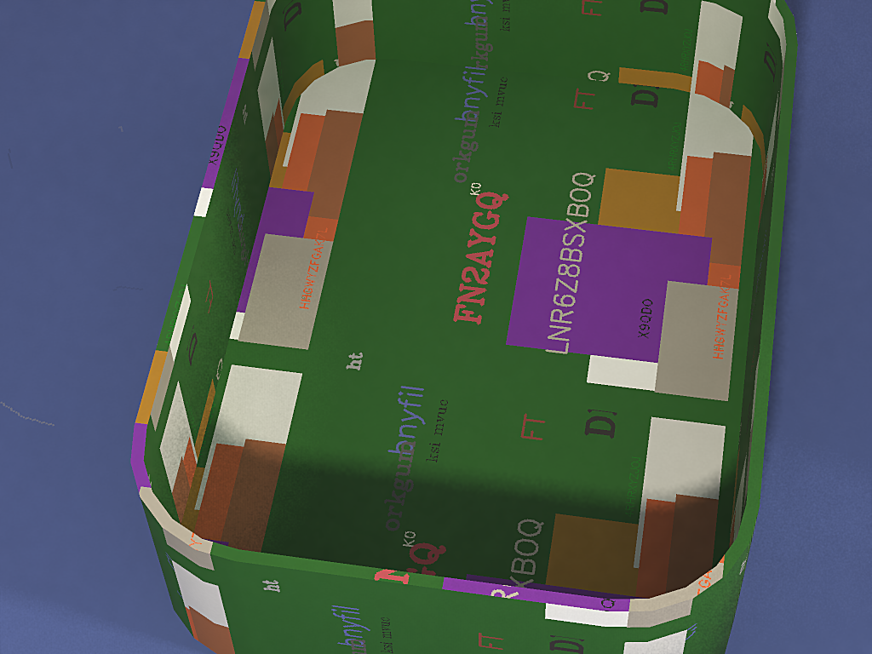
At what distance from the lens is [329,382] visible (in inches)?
19.67

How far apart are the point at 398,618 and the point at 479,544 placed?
52 millimetres

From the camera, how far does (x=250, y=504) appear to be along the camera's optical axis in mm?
481

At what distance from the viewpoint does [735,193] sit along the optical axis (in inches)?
20.82

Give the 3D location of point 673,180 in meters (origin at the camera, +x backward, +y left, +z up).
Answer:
(-0.532, -0.062, 0.038)

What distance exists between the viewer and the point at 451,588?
0.411 metres

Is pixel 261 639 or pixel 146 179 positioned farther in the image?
pixel 146 179

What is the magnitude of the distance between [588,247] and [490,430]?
6.0 cm

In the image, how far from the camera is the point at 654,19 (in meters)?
0.528

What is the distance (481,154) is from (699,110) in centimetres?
6.0

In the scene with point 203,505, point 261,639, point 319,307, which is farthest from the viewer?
point 319,307

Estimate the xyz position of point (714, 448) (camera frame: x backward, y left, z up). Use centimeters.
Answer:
(-48.7, -6.7, -2.9)

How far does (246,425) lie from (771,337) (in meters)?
0.131

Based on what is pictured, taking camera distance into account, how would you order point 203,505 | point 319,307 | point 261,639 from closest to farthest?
1. point 261,639
2. point 203,505
3. point 319,307

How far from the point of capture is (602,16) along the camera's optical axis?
1.740 feet

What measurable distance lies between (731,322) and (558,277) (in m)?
0.045

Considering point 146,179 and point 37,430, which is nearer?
point 37,430

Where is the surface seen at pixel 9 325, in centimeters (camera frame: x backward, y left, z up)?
(-51.5, 10.8, 0.0)

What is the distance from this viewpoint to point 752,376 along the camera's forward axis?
1.508 feet

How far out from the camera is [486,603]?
0.413 meters

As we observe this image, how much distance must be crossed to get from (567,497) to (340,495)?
0.177ft

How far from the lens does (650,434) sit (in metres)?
0.489
